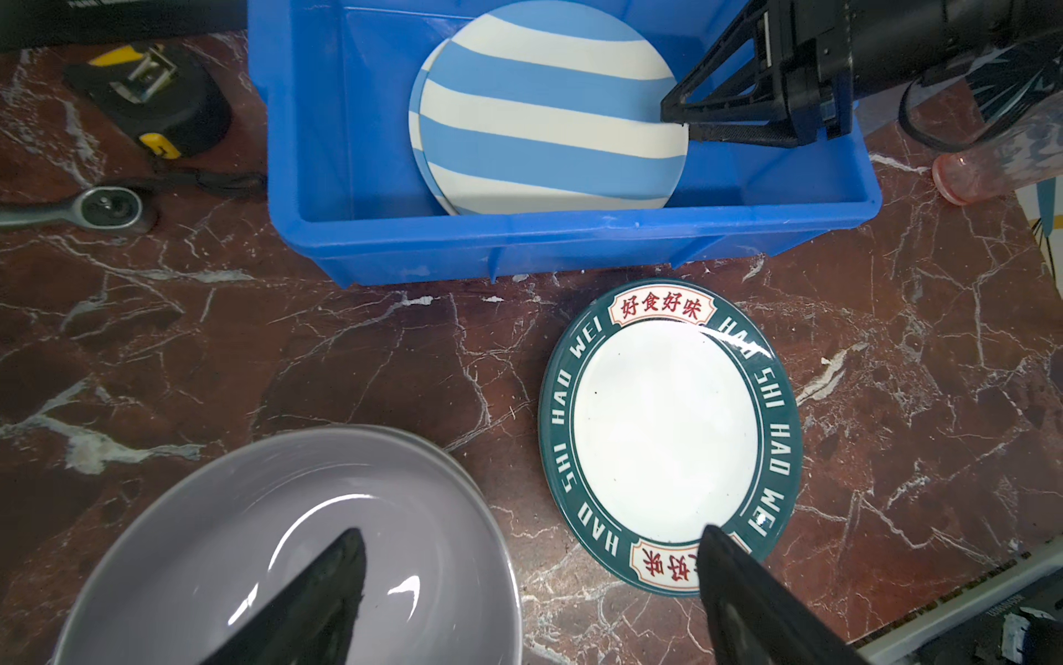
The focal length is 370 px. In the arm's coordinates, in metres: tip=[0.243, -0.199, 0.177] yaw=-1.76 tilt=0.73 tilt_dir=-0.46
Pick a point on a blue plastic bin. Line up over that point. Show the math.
Blue plastic bin: at (777, 185)
Spot straight below the gripper: (469, 471)
Gap right in the image ≈ 0.243 m
Gap up in the image ≈ 0.211 m
Image right, in the arm's axes = (cos(yaw), sin(yaw)) = (cos(-1.76), sin(-1.76)) = (-0.188, -0.982)
Image up, in the arm's axes = (-sin(yaw), cos(yaw)) = (0.982, -0.188)
Move = gap right × image right + gap up × image up = 0.243 × (-0.188, -0.982) + 0.211 × (0.982, -0.188) = (0.162, -0.278) m
Target = tip + move = (0.243, -0.199) + (0.162, -0.278) = (0.405, -0.477) m
Distance to move = √(0.162² + (-0.278)²) = 0.322 m
Lined up before the move (within 0.02 m)? 0.322 ≥ 0.02, so no
